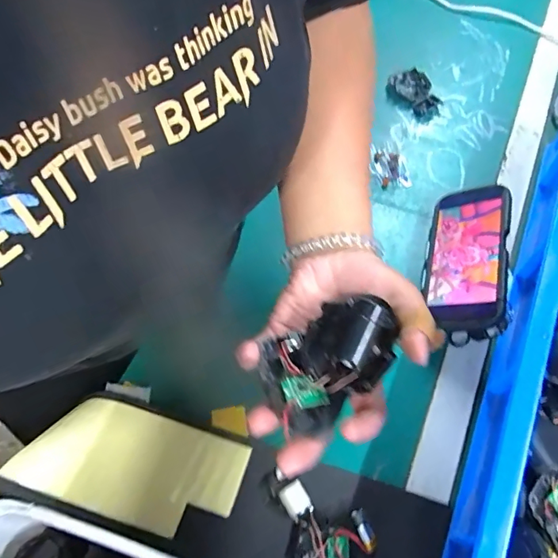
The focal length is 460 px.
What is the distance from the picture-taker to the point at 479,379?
17.96 inches

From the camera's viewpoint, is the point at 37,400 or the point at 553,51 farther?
the point at 553,51

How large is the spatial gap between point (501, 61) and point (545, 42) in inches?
4.20

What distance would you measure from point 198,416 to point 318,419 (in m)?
0.231

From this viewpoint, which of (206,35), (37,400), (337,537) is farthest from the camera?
(37,400)

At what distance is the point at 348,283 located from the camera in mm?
298

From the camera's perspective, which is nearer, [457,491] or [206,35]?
[206,35]

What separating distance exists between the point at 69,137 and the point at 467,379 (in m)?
0.420

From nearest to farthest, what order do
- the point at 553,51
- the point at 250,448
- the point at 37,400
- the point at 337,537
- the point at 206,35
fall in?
the point at 206,35 → the point at 337,537 → the point at 250,448 → the point at 37,400 → the point at 553,51

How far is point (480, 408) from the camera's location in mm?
442

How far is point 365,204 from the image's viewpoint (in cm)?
32.6

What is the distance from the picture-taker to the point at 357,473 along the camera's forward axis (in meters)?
0.424

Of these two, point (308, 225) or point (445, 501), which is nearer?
point (308, 225)

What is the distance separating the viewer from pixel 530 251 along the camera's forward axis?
1.707 ft

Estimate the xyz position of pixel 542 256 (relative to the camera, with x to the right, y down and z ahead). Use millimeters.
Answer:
(281, -24, 472)

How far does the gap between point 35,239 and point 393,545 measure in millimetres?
390

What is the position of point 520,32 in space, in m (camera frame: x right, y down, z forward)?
(0.379, -0.385, 0.692)

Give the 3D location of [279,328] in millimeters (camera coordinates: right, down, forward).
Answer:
(1, 32, 300)

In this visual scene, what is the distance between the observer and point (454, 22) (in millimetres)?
723

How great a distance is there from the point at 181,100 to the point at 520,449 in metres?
0.319

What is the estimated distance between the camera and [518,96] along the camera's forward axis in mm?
638

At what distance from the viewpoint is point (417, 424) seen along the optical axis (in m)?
0.451
